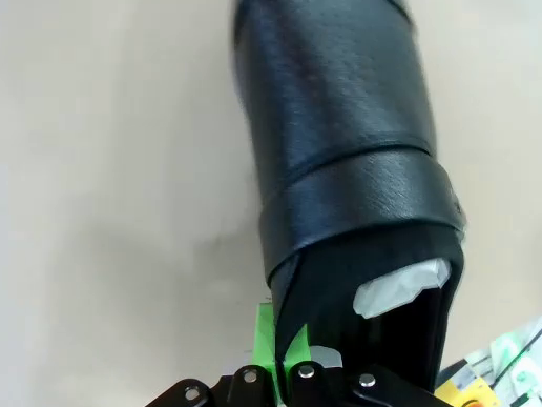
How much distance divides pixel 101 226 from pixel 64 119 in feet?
0.246

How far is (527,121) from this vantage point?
232mm

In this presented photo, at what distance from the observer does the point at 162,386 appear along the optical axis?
0.876ft

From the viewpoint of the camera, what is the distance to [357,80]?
115 mm

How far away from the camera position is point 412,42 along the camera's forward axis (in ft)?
0.444

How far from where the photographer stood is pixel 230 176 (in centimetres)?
23.3

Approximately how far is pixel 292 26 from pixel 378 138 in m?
0.051

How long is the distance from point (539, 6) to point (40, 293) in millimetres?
436

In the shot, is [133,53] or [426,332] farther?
[133,53]

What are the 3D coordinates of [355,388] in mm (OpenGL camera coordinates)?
(23, -49, -92)

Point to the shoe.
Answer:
(340,130)

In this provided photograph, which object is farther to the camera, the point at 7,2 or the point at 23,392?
the point at 23,392

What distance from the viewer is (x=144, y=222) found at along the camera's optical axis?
0.777 feet

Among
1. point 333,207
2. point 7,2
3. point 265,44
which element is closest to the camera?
point 333,207

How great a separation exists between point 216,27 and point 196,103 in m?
0.048

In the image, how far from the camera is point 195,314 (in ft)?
0.834

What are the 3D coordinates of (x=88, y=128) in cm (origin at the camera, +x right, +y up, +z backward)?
(-11.6, 4.8, -22.1)

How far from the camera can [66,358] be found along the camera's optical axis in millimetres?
258
